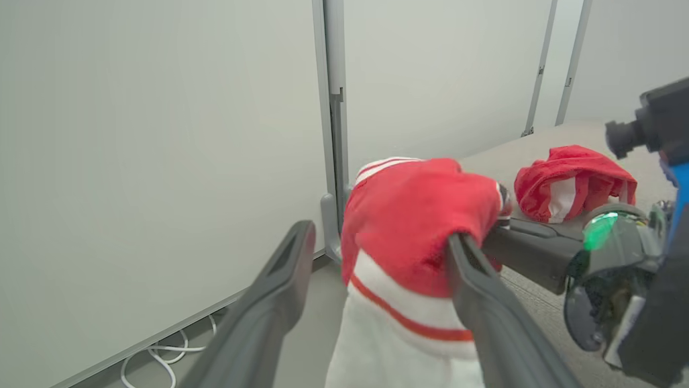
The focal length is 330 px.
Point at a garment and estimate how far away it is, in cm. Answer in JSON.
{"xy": [568, 184], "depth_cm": 43.3}
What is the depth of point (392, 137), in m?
0.95
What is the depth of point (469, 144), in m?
1.25
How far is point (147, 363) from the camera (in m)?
0.68
